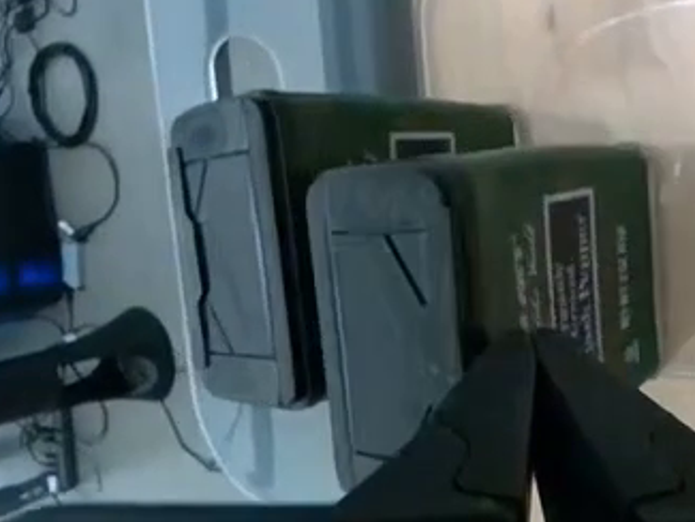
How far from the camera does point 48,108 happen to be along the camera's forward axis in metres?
2.086

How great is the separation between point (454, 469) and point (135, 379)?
6.339 ft

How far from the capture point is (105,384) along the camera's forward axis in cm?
188.8

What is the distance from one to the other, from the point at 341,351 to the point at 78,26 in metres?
2.041

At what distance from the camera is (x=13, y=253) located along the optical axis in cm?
207.8

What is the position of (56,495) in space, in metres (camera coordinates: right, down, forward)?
(-0.858, 0.704, 2.301)

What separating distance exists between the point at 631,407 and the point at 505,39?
13.1cm

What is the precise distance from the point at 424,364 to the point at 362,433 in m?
0.018

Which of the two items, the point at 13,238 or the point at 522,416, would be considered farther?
the point at 13,238

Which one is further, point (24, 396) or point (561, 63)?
point (24, 396)

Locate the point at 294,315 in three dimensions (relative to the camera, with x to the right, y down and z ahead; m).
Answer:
(-0.008, 0.009, 0.122)

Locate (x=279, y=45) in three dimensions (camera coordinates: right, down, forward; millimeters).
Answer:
(-19, -62, 203)

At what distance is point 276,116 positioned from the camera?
12.1 centimetres

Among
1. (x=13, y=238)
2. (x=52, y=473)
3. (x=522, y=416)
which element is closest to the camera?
(x=522, y=416)

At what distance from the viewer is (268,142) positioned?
0.120 m

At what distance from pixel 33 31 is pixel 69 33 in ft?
0.625

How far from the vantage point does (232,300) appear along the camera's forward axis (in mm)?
128

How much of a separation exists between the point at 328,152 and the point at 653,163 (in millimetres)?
81

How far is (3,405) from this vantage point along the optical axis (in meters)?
1.709

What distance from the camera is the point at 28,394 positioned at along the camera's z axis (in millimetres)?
1752

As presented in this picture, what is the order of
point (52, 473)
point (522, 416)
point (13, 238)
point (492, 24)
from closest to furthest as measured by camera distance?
point (522, 416) → point (492, 24) → point (13, 238) → point (52, 473)

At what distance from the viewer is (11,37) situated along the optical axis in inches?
85.26

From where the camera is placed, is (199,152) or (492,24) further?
(492,24)
